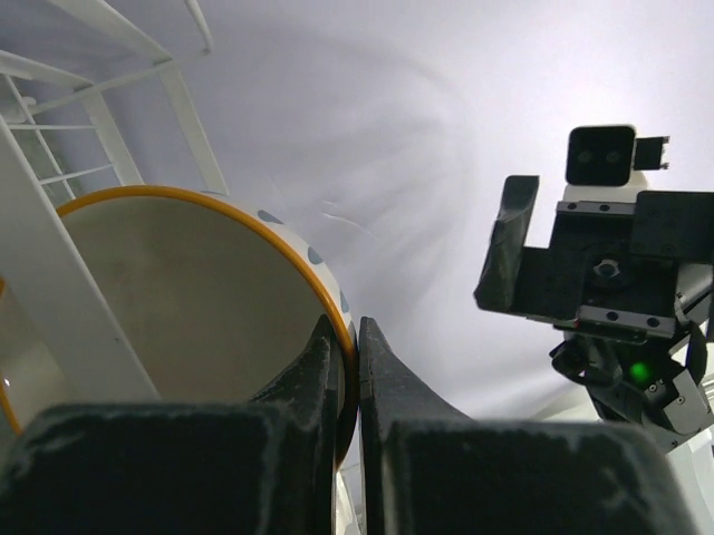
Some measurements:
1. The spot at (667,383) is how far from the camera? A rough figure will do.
0.31 m from the camera.
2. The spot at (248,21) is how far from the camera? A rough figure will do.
0.36 m from the camera.
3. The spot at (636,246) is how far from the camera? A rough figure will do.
0.26 m from the camera.
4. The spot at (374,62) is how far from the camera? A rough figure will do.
0.41 m from the camera.
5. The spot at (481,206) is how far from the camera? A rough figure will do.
0.52 m from the camera.
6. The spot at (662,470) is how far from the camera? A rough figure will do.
0.03 m from the camera.
